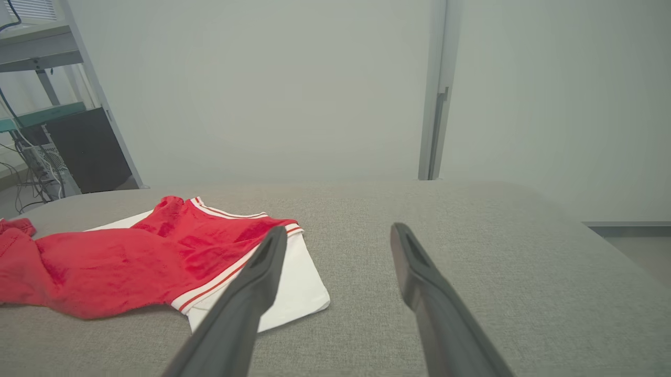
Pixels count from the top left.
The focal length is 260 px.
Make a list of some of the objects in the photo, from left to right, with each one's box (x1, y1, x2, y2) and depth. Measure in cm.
red garment: [0, 196, 302, 319]; 29.5 cm
white board: [63, 0, 430, 186]; 73.7 cm
white board: [440, 0, 671, 222]; 65.9 cm

